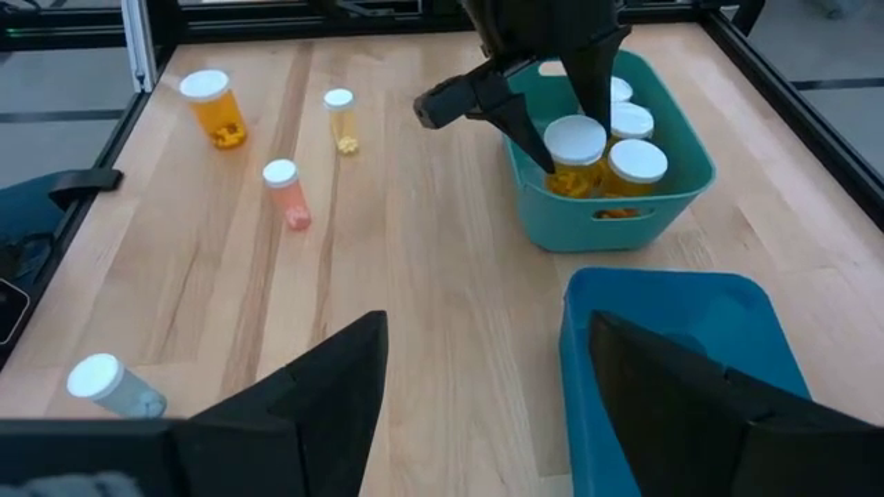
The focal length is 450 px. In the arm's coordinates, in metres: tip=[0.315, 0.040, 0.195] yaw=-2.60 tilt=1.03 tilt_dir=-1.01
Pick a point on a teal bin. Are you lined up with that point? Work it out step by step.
Teal bin: at (567, 228)
Going straight down, the gripper lands at: (472, 491)
Gap right in the picture ≈ 0.079 m
Gap up in the picture ≈ 0.174 m
Picture right, in the arm's axes = (cos(yaw), sin(yaw)) = (cos(-2.60), sin(-2.60)) = (-0.857, -0.516)
Picture up, in the arm's axes = (-sin(yaw), cos(yaw)) = (0.516, -0.857)
Move = gap right · picture right + gap up · picture up = 0.079 · (-0.857, -0.516) + 0.174 · (0.516, -0.857) = (0.022, -0.190) m
Goal = tip + move = (0.315, 0.040) + (0.022, -0.190) = (0.337, -0.150) m
Distance to move = √(0.022² + (-0.190)²) = 0.191 m
Lined up (within 0.02 m)? 0.191 ≥ 0.02, so no
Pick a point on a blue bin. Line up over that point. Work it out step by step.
Blue bin: at (710, 305)
Going straight down, the gripper lands at: (472, 491)
Gap right in the picture ≈ 0.169 m
Gap up in the picture ≈ 0.108 m
Picture right, in the arm's axes = (cos(yaw), sin(yaw)) = (cos(-2.60), sin(-2.60)) = (-0.857, -0.516)
Picture up, in the arm's axes = (-sin(yaw), cos(yaw)) = (0.516, -0.857)
Move = gap right · picture right + gap up · picture up = 0.169 · (-0.857, -0.516) + 0.108 · (0.516, -0.857) = (-0.089, -0.180) m
Goal = tip + move = (0.315, 0.040) + (-0.089, -0.180) = (0.226, -0.140) m
Distance to move = √((-0.089)² + (-0.180)²) = 0.201 m
Lined up before moving (within 0.02 m)? 0.201 ≥ 0.02, so no
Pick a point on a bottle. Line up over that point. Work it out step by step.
Bottle: at (281, 171)
Going straight down, the gripper lands at: (472, 491)
Gap right in the picture ≈ -0.145 m
Gap up in the picture ≈ 0.215 m
Picture right, in the arm's axes = (cos(yaw), sin(yaw)) = (cos(-2.60), sin(-2.60)) = (-0.857, -0.516)
Picture up, in the arm's axes = (-sin(yaw), cos(yaw)) = (0.516, -0.857)
Move = gap right · picture right + gap up · picture up = -0.145 · (-0.857, -0.516) + 0.215 · (0.516, -0.857) = (0.235, -0.109) m
Goal = tip + move = (0.315, 0.040) + (0.235, -0.109) = (0.550, -0.069) m
Distance to move = √(0.235² + (-0.109)²) = 0.259 m
Lined up before moving (within 0.02 m)? 0.259 ≥ 0.02, so no
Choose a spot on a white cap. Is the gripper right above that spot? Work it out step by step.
White cap: at (637, 159)
Going straight down, the gripper lands at: (472, 491)
Gap right in the picture ≈ 0.137 m
Gap up in the picture ≈ 0.221 m
Picture right, in the arm's axes = (cos(yaw), sin(yaw)) = (cos(-2.60), sin(-2.60)) = (-0.857, -0.516)
Picture up, in the arm's axes = (-sin(yaw), cos(yaw)) = (0.516, -0.857)
Move = gap right · picture right + gap up · picture up = 0.137 · (-0.857, -0.516) + 0.221 · (0.516, -0.857) = (-0.003, -0.260) m
Goal = tip + move = (0.315, 0.040) + (-0.003, -0.260) = (0.312, -0.220) m
Distance to move = √((-0.003)² + (-0.260)²) = 0.260 m
Lined up (within 0.02 m)? 0.260 ≥ 0.02, so no
